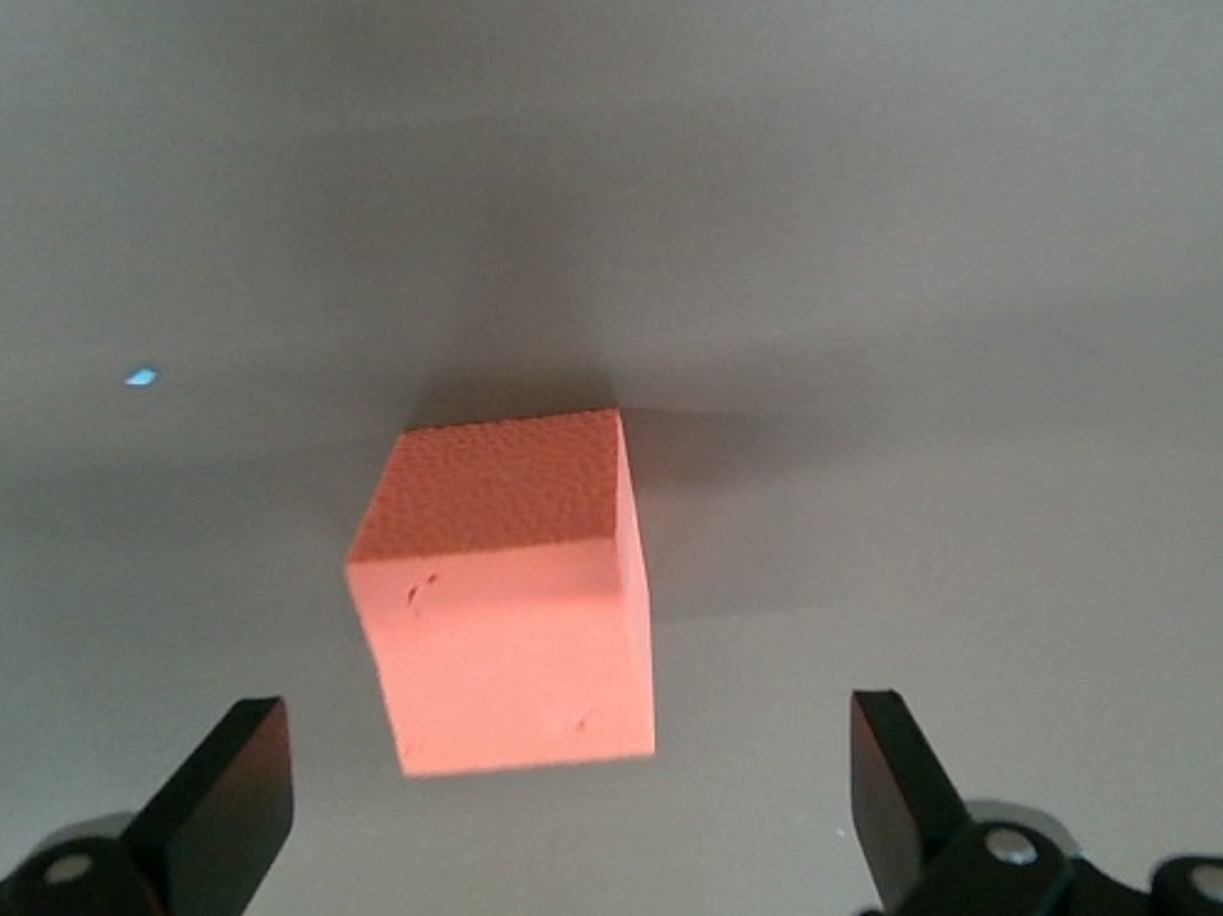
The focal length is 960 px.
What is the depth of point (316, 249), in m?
0.238
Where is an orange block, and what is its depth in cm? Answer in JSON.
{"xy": [498, 587], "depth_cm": 20.8}
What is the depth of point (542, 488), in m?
0.226
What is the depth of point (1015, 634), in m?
0.293
